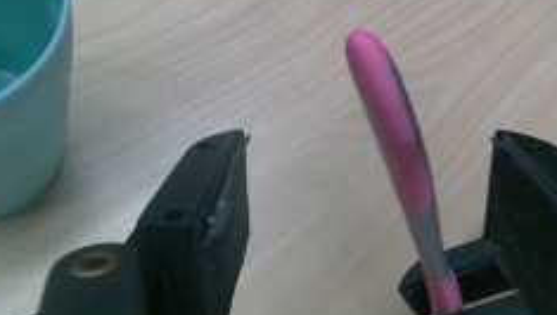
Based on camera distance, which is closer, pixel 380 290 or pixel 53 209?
pixel 53 209

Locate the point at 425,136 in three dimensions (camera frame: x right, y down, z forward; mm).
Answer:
(87, -13, 297)

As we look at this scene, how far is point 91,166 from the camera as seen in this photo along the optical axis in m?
0.24

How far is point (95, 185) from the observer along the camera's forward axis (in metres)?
0.23

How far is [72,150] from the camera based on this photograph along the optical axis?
23.7 cm

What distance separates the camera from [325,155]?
27.2 centimetres

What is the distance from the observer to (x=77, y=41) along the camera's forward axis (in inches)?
10.13

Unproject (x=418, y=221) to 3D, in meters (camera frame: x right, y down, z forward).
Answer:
(0.035, 0.016, 0.125)

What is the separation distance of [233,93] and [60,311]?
21.4 cm

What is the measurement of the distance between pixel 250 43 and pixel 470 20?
0.17 m

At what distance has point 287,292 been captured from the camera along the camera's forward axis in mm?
238

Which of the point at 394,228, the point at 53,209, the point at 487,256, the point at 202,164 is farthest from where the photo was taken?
the point at 394,228

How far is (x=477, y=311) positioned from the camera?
0.488 feet

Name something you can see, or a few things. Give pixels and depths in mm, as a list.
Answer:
- pink-and-grey plastic toothbrush [399,148]: 107 mm

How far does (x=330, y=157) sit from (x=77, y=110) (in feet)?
0.41

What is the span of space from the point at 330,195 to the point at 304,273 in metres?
0.04

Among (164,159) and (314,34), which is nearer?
(164,159)

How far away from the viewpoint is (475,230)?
0.28 metres
